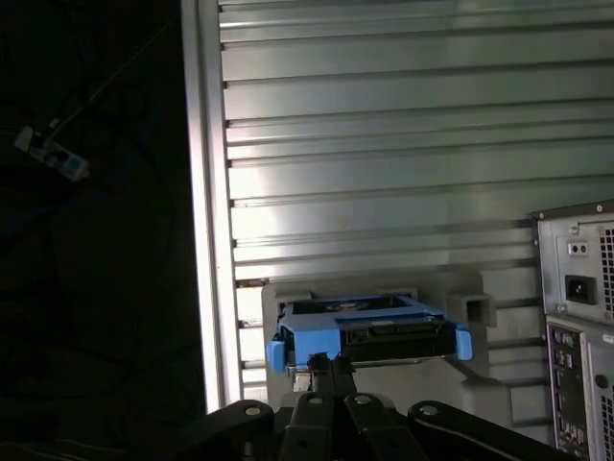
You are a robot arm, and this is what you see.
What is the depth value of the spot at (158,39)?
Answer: Around 120.3 cm.
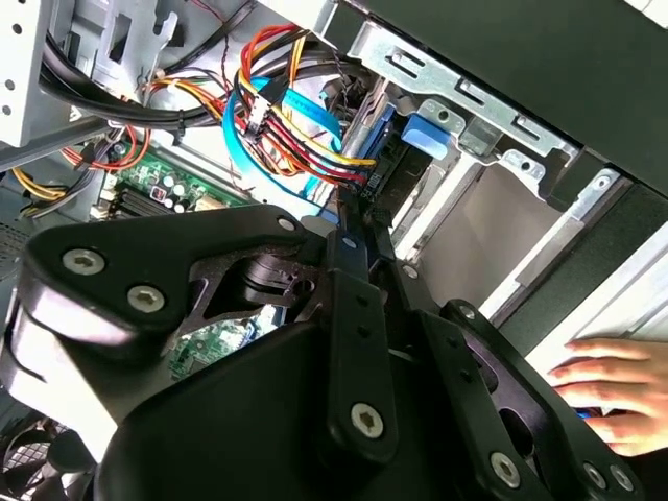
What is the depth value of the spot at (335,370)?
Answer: Around 7.0 cm.
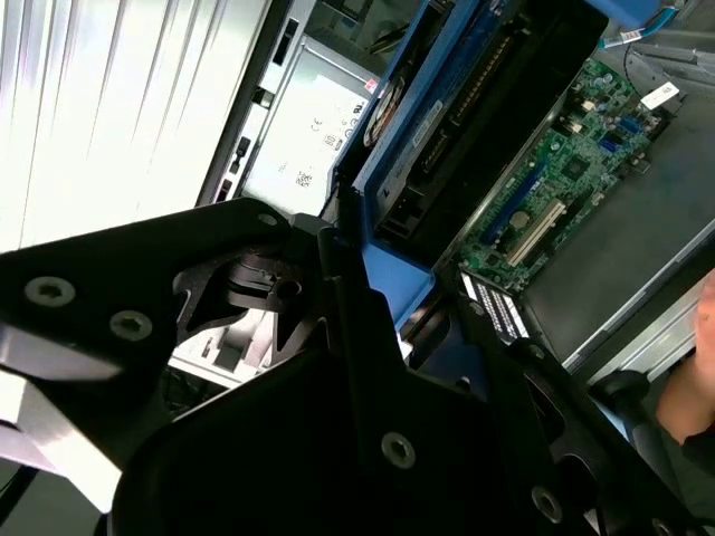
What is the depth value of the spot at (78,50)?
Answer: Around 27.3 cm.
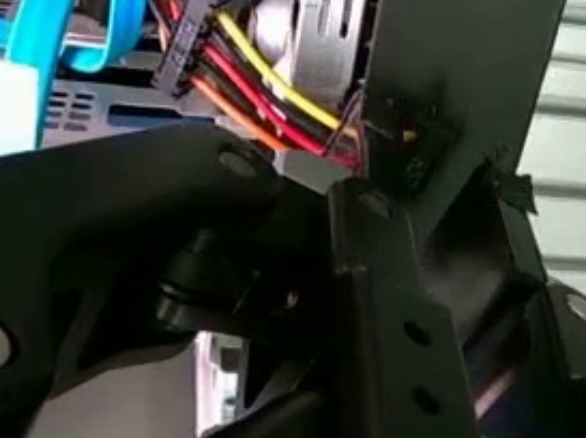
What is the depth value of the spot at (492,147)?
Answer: Around 17.1 cm.
